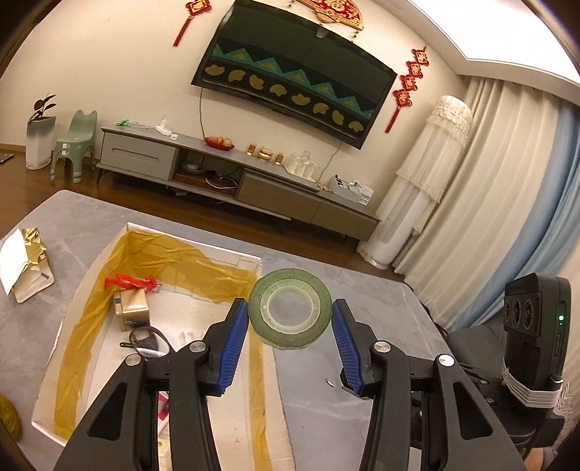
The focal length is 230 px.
Query: what depth is the spot at (477, 240) at
Use metres. Leave out the unit.
Result: 1.34
Query: From this vantage point, how far off is the spot at (402, 156) (metres)? Leave out the unit.
Result: 1.92
Query: Depth estimate for the spot at (338, 83), please. Use metres. Leave out the unit.
Result: 1.39
